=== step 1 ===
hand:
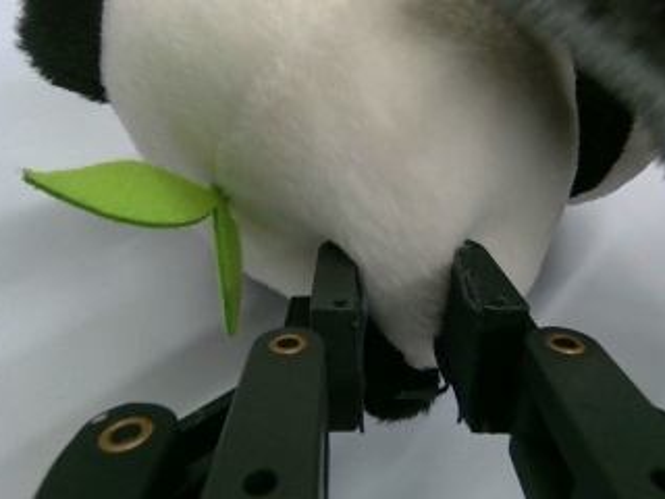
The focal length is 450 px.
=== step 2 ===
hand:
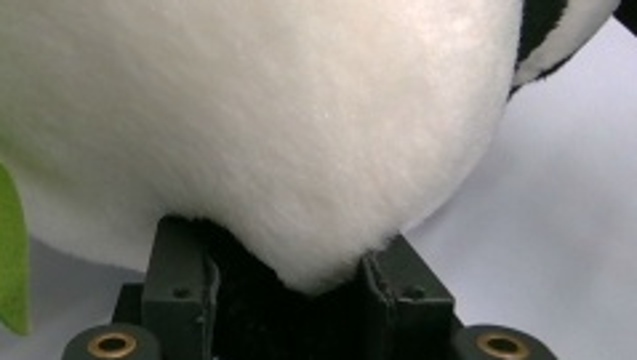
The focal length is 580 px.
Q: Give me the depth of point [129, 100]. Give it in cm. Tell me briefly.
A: I'd say 9.1 cm.
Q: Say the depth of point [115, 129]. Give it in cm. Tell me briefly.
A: Approximately 9.0 cm.
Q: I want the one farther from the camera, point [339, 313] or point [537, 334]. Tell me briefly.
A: Point [537, 334], I'd say.
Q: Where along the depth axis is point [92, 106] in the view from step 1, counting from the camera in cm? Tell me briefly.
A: Its depth is about 18.1 cm.
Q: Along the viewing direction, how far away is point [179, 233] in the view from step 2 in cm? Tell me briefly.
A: Around 8.8 cm.
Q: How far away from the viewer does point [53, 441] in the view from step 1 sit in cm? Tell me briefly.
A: Depth: 12.0 cm.
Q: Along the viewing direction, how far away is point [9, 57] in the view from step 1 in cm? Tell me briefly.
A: It's about 18.0 cm away.
